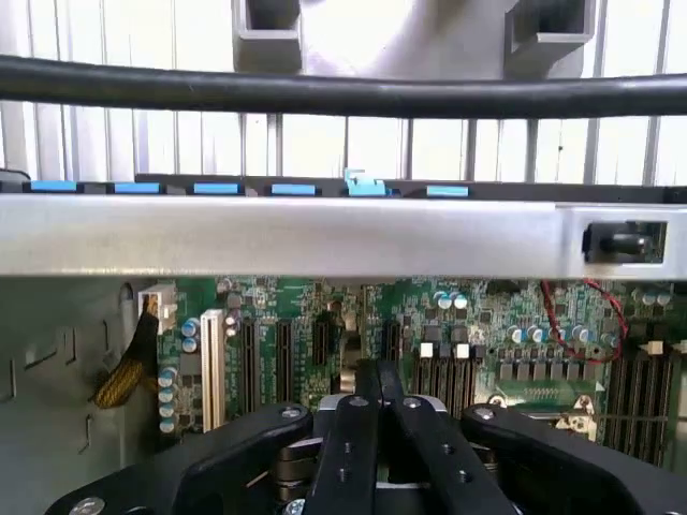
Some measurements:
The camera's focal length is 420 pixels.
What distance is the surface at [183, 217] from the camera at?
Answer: Somewhere near 86 mm.
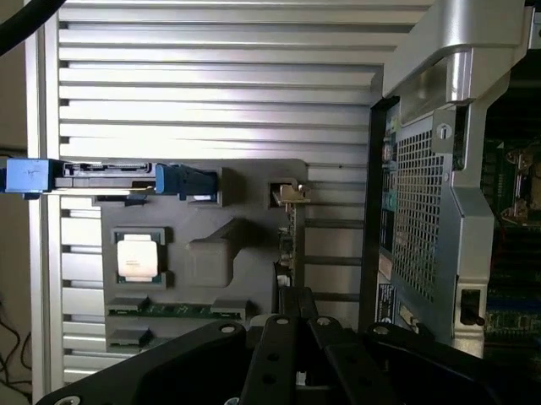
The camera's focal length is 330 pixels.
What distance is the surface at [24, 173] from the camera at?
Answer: Somewhere near 195 mm.
